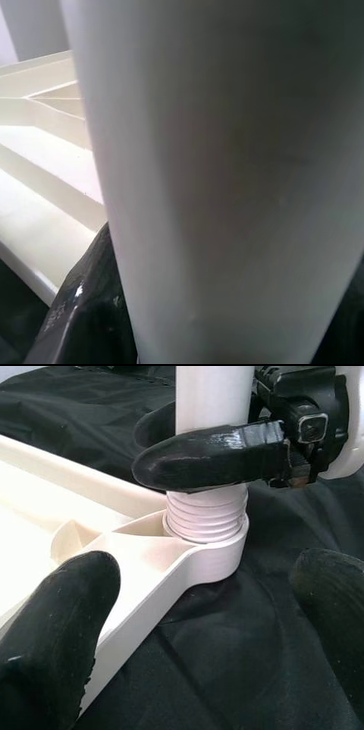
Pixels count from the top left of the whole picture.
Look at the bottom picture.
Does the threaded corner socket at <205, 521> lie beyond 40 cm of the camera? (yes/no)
no
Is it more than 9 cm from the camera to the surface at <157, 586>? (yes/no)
yes
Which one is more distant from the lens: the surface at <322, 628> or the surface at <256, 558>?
the surface at <256, 558>
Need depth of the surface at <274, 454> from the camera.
13.3 cm
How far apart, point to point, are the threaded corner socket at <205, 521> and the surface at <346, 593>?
12.4 cm
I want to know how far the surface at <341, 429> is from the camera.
13.7 cm
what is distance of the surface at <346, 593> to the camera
7.4 cm
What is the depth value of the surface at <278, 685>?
17.8 cm
